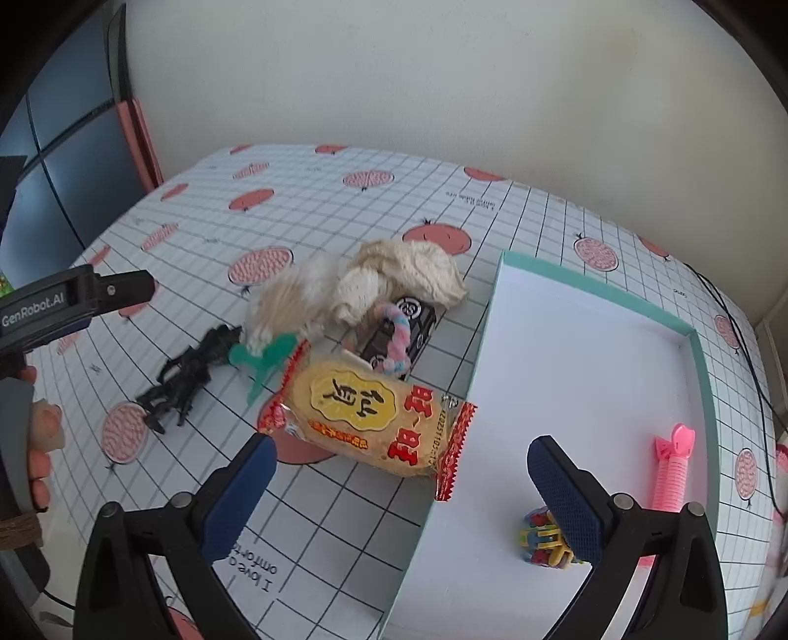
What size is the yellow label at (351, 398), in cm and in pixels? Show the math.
True size ≈ 4.3 cm
Edge pixels: (310, 385), (396, 414)
Apparent size = √((396 − 310)² + (414 − 385)²) = 91 px
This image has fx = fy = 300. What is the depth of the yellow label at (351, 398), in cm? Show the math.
Depth = focal length × true size / apparent size = 300 × 4.3 / 91 = 14.2 cm
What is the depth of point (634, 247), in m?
0.314
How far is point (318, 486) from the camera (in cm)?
16.4
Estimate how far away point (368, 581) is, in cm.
13.2
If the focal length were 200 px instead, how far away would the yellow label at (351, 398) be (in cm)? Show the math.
Depth = focal length × true size / apparent size = 200 × 4.3 / 91 = 9.5 cm
